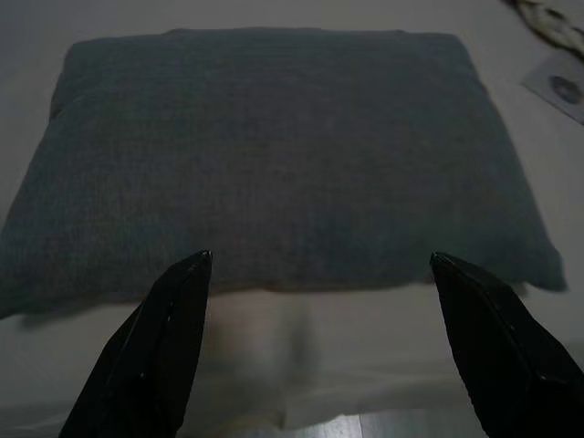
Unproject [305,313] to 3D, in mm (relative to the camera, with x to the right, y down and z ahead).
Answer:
(12, 78, 295)

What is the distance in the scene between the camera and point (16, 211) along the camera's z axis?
22.7 centimetres

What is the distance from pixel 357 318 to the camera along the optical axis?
0.963 feet

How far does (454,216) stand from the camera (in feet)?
0.80

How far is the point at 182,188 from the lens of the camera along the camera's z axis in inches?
8.87

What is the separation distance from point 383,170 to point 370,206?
0.096 feet

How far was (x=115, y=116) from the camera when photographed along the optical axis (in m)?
0.25

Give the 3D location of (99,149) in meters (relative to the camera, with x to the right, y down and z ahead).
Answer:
(-0.121, -0.042, 0.237)

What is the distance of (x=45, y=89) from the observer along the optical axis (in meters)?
0.44

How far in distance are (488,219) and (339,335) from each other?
0.14m

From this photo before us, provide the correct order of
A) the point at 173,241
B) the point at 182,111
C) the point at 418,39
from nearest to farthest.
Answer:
the point at 173,241
the point at 182,111
the point at 418,39

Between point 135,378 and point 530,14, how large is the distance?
71.8 centimetres

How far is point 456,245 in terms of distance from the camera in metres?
0.24

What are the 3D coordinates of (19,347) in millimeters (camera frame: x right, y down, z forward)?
(-210, 103, 291)

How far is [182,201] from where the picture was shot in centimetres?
22.3

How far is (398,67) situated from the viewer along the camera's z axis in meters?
0.31

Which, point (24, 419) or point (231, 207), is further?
point (24, 419)

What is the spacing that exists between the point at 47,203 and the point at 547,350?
0.818ft

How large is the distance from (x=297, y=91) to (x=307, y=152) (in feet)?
0.19

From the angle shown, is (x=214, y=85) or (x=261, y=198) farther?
(x=214, y=85)

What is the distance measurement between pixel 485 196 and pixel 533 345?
206 millimetres

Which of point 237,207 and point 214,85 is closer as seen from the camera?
point 237,207

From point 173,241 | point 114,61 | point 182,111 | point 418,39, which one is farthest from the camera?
point 418,39
